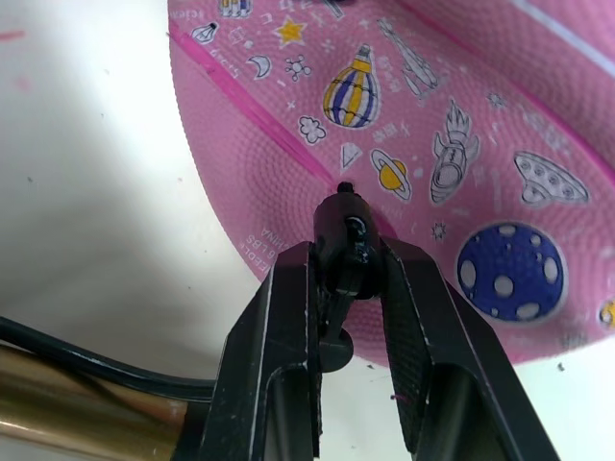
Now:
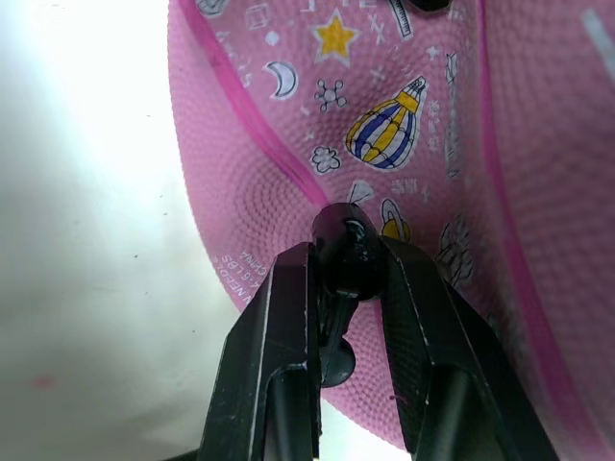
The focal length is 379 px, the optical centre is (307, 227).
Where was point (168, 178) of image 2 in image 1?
[164, 210]
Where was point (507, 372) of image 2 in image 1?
on the gripper
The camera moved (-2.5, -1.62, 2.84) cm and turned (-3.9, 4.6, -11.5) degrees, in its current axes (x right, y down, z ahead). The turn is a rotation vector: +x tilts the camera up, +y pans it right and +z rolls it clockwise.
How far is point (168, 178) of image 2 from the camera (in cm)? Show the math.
Match in image 1: (164, 210)
Lens distortion: small
With the camera's turn undone = (164, 210) rotated by (3.9, -4.6, 11.5) degrees = (136, 151)
Shift in x = 136 - 168 = -32 px
Pixels from centre = 136 - 307 = -171 px
Depth = (focal length * move right - pixels from centre * move ahead) / shift = (379 * (-2.5) - (-171) * 2.84) / (-32) = (-947.5 - (-485.64)) / (-32) = -461.86 / (-32) = 14.4 cm
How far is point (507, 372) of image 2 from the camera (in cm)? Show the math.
Match in image 1: it moves with the camera, so can't triangulate
Depth ~ 6.0 cm
